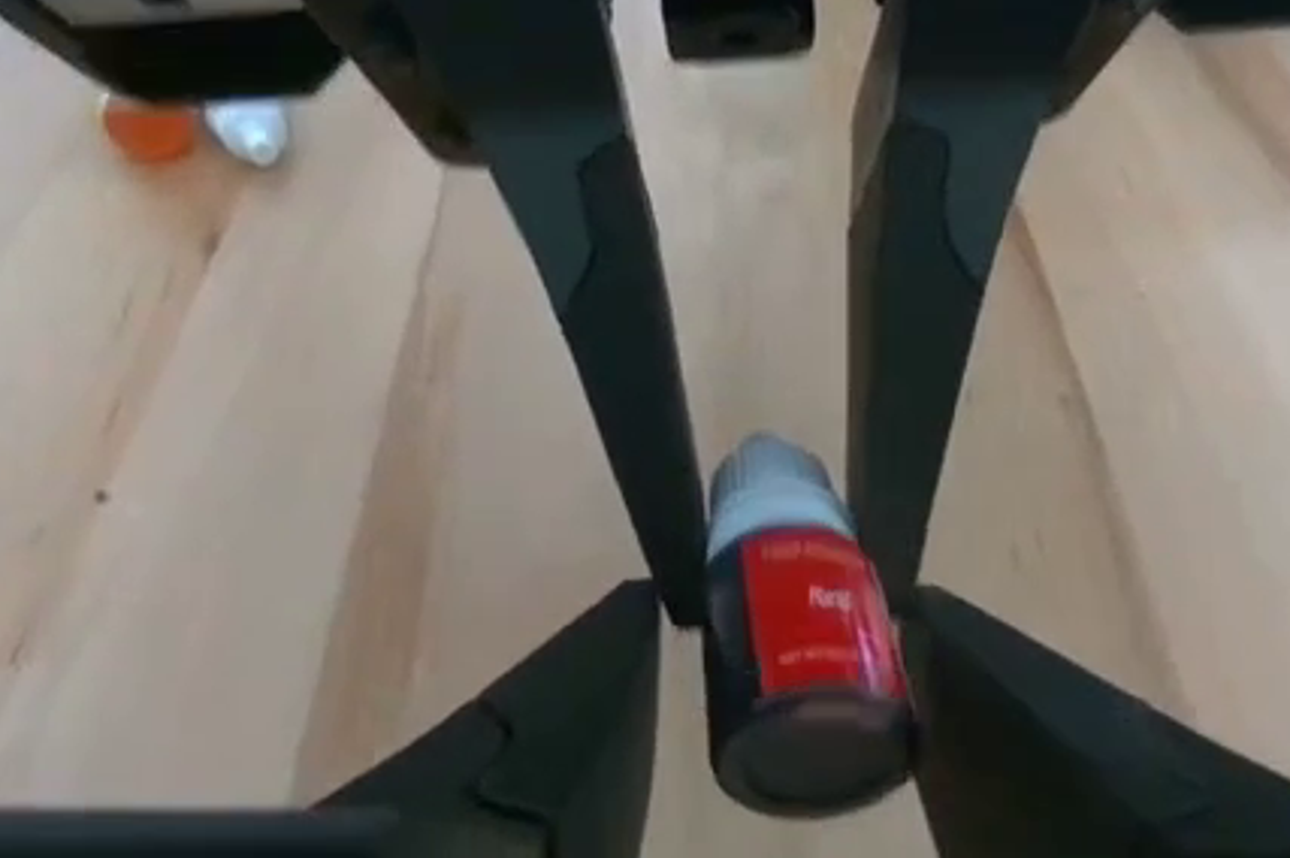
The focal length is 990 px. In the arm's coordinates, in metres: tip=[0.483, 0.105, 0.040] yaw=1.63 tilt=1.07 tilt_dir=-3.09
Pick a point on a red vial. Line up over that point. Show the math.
Red vial: at (802, 641)
Where the gripper would land: (800, 616)
Offset right in the picture ~ -0.003 m
Offset up in the picture ~ -0.013 m
Picture right, in the arm's axes = (cos(yaw), sin(yaw)) = (cos(1.63), sin(1.63)) = (-0.059, 0.998)
Picture up, in the arm's axes = (-sin(yaw), cos(yaw)) = (-0.998, -0.059)
Move = offset right * picture right + offset up * picture up = -0.003 * (-0.059, 0.998) + (-0.013) * (-0.998, -0.059) = (0.013, -0.002) m
New position = tip + move = (0.483, 0.105) + (0.013, -0.002) = (0.496, 0.103) m
Length of the move = sqrt(0.013**2 + (-0.002)**2) = 0.013 m
Lined up already (within 0.02 m)? 0.013 < 0.02, so yes
